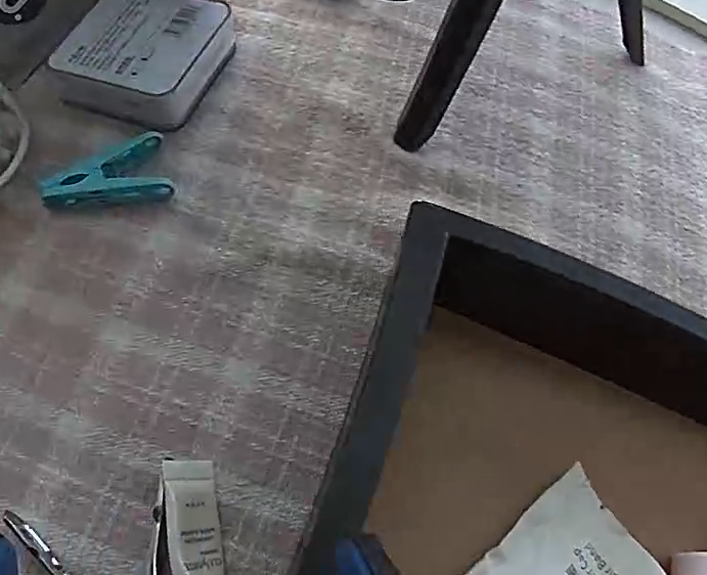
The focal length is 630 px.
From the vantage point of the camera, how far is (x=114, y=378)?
20.0 cm

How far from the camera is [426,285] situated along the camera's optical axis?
0.590ft

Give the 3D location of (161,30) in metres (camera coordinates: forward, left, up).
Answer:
(0.243, 0.074, 0.111)

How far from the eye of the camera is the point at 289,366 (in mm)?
210

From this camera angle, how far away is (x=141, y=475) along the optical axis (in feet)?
0.615

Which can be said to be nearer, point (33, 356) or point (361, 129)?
point (33, 356)

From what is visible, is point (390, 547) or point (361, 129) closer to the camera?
point (390, 547)

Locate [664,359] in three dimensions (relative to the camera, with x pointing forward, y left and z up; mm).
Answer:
(201, -111, -20)

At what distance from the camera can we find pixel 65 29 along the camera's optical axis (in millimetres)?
262

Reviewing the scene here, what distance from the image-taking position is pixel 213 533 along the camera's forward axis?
17.6 centimetres

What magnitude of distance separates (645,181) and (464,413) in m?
0.151

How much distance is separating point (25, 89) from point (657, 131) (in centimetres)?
30.3

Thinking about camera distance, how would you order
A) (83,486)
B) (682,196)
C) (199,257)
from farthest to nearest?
(682,196) > (199,257) > (83,486)

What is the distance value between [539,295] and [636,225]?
0.095m

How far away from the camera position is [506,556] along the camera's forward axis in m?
0.185

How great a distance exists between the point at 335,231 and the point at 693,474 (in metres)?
0.166

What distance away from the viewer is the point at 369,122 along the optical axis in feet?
0.847

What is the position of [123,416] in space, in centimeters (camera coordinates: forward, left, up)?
(19.4, 7.5, -4.2)

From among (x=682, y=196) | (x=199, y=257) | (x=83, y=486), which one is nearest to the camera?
(x=83, y=486)

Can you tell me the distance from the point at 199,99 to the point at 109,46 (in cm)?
4.4

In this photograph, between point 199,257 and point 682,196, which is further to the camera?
point 682,196

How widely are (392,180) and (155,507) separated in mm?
151

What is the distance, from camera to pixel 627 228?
258 mm
